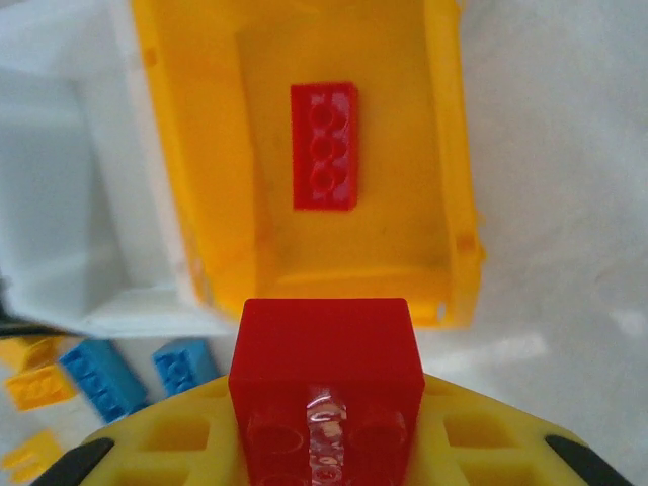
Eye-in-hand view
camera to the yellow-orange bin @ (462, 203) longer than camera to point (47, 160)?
Nope.

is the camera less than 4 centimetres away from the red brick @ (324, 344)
Nope.

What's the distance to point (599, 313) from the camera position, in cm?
21.0

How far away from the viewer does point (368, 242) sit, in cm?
23.3

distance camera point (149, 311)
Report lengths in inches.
9.5

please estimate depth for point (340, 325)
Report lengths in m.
0.073

